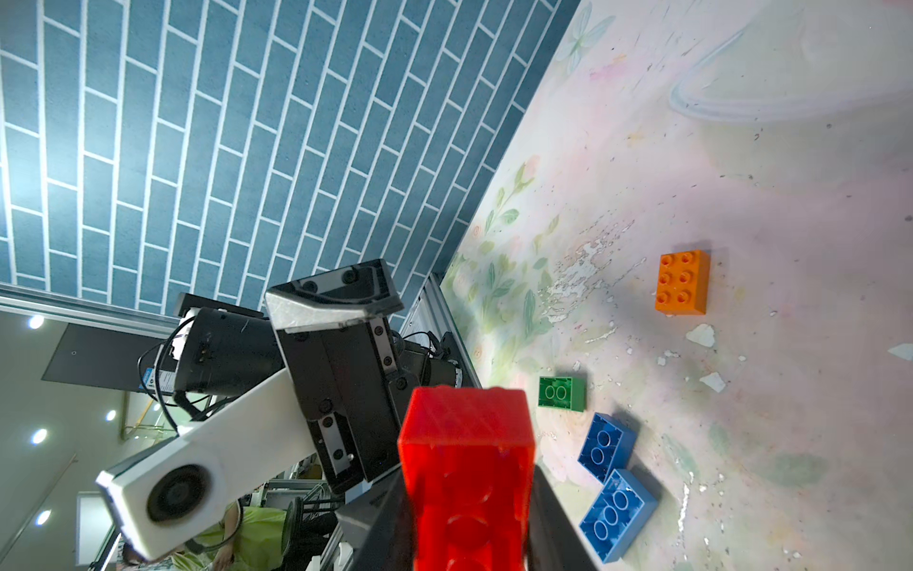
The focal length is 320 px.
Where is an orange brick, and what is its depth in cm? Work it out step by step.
Location: (686, 266)
Opposite edges: (680, 314), (685, 252)
Size in pixels = √((685 − 680)² + (314 − 252)²) = 62 px
Physical size ≈ 5.0 cm
Depth = focal length × physical size ÷ size in pixels = 320 × 5.0 ÷ 62 = 25.8 cm
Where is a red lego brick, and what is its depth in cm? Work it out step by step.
Location: (467, 445)
Opposite edges: (404, 478), (532, 478)
Size in pixels = 532 − 404 = 128 px
Physical size ≈ 3.1 cm
Depth = focal length × physical size ÷ size in pixels = 320 × 3.1 ÷ 128 = 7.8 cm
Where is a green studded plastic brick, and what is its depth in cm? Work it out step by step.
Location: (562, 391)
Opposite edges: (539, 392), (585, 395)
Size in pixels = √((585 − 539)² + (395 − 392)²) = 46 px
Physical size ≈ 5.1 cm
Depth = focal length × physical size ÷ size in pixels = 320 × 5.1 ÷ 46 = 35.5 cm
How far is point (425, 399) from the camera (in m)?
0.085
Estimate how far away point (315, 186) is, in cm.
60.9
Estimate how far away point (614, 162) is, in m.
0.392
